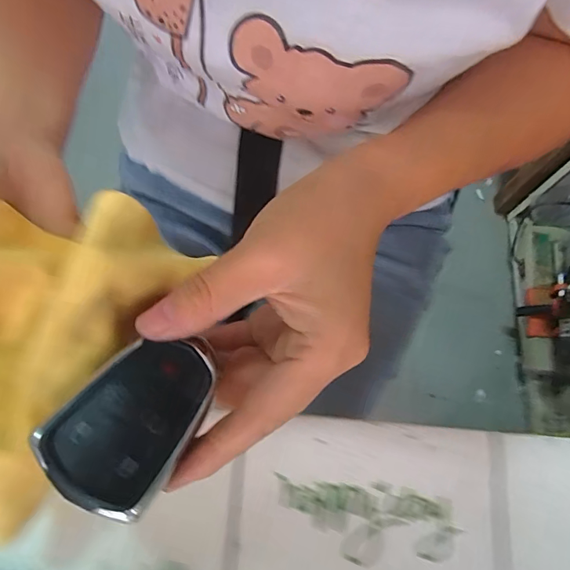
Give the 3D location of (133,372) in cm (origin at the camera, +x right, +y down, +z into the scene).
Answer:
(-5.2, 3.0, 13.2)

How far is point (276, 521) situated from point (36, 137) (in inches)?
8.18

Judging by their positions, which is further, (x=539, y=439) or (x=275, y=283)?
(x=539, y=439)

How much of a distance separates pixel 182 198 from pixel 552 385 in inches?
35.69

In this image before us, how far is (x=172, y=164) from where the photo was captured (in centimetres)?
34.4

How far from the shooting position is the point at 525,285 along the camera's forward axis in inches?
37.29

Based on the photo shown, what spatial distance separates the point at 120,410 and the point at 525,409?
1.020 metres

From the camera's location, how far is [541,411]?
0.875 m

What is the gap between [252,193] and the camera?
30.9 centimetres

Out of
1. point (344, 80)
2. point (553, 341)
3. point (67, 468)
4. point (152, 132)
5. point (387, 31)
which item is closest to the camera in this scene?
point (67, 468)

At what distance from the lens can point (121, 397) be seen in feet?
0.417

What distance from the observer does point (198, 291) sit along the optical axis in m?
0.139

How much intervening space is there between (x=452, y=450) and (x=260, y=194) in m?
0.213

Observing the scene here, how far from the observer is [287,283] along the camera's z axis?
0.469ft

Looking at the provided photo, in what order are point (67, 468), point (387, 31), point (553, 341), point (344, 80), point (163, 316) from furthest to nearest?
point (553, 341), point (344, 80), point (387, 31), point (163, 316), point (67, 468)

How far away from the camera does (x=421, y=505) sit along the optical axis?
7.07 inches

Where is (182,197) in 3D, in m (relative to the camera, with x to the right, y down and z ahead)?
(-0.090, -0.074, 0.349)

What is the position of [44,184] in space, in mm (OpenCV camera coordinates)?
(-107, -44, 177)

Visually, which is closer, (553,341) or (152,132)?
(152,132)

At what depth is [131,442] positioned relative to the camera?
12.2cm

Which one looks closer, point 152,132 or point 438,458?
point 438,458

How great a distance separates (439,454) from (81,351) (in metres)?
0.164
